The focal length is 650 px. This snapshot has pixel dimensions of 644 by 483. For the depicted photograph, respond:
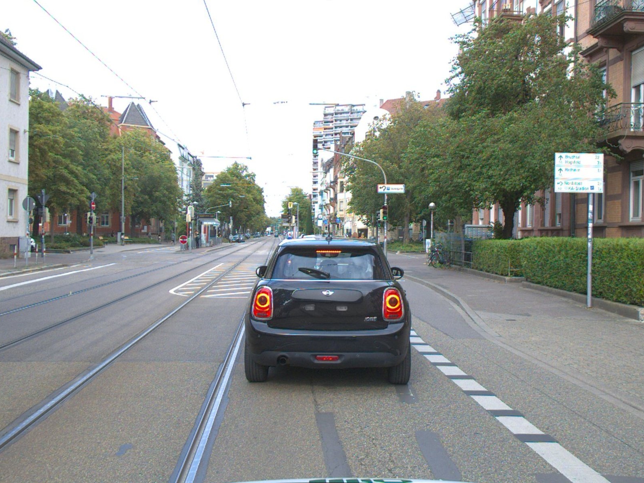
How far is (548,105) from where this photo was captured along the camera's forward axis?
23.9 metres

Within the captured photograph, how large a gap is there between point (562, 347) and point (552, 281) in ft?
23.1

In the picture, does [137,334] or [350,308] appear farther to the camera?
[137,334]

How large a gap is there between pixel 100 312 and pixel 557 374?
870 cm

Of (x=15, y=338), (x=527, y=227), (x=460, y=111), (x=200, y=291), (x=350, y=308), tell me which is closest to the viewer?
(x=350, y=308)

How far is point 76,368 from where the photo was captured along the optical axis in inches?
296

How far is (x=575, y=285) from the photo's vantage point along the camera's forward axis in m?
14.4

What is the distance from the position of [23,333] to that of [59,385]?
395 cm

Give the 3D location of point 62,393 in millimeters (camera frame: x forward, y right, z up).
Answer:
(6393, -2540, -1414)

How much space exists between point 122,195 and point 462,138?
59.7 meters

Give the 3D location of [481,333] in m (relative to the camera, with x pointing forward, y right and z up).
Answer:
(10.60, 2.60, -1.42)

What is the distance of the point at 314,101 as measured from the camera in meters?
36.5

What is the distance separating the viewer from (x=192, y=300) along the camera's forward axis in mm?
15145

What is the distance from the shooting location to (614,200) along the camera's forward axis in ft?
76.9

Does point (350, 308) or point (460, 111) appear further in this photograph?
point (460, 111)

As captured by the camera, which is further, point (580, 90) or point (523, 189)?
point (523, 189)

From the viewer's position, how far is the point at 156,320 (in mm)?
11641

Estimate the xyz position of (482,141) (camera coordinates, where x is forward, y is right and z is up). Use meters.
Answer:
(21.03, 5.22, 3.08)

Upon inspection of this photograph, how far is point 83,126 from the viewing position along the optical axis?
64.6 m

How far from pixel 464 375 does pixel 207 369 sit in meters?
2.91

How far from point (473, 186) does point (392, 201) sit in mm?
36608

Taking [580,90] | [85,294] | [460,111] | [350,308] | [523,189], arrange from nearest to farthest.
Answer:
1. [350,308]
2. [85,294]
3. [580,90]
4. [523,189]
5. [460,111]

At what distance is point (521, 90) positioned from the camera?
23462 mm
